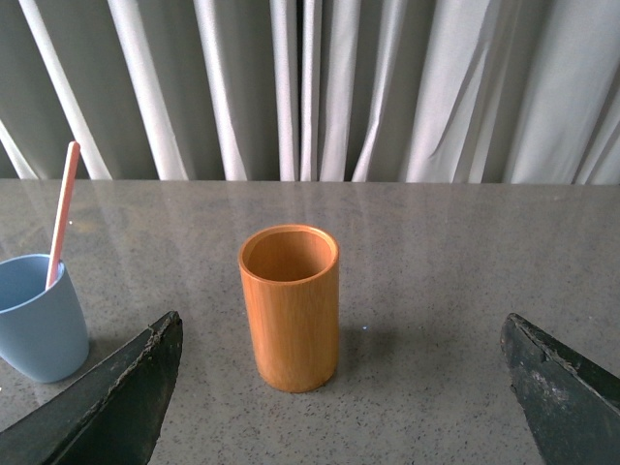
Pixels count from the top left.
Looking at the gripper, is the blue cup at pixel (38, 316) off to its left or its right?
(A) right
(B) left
B

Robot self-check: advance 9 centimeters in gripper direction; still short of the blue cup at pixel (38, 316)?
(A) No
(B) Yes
B

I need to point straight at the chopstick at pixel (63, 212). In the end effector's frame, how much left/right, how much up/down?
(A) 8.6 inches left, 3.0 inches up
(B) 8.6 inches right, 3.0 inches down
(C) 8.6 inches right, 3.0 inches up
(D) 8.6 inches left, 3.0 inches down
D

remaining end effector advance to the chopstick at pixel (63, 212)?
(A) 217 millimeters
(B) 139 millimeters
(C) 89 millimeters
A

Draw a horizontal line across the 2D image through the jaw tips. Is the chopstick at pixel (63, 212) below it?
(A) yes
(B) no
B

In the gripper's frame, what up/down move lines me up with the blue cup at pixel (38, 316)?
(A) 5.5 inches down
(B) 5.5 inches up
A

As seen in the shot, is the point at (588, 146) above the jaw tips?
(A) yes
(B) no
A

